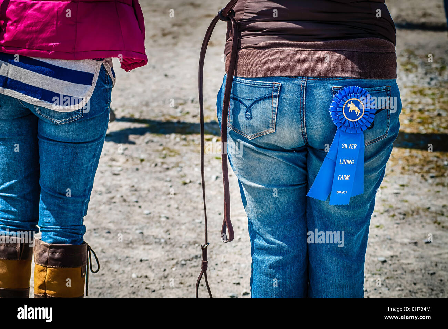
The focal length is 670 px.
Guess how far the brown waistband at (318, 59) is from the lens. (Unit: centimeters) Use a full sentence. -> The camera sees the brown waistband at (318, 59) at a depth of 144.1 centimeters.
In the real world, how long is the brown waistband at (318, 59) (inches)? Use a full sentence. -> The maximum extent of the brown waistband at (318, 59) is roughly 14.5 inches.
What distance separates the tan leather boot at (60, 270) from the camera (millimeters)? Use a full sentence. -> The camera sees the tan leather boot at (60, 270) at a depth of 1761 millimeters.
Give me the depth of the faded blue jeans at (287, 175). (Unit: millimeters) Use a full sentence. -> Relative to the camera, the faded blue jeans at (287, 175) sits at a depth of 1541 millimeters.
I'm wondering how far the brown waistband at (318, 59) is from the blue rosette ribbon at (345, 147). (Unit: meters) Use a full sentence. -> The blue rosette ribbon at (345, 147) and the brown waistband at (318, 59) sit about 0.204 meters from each other.
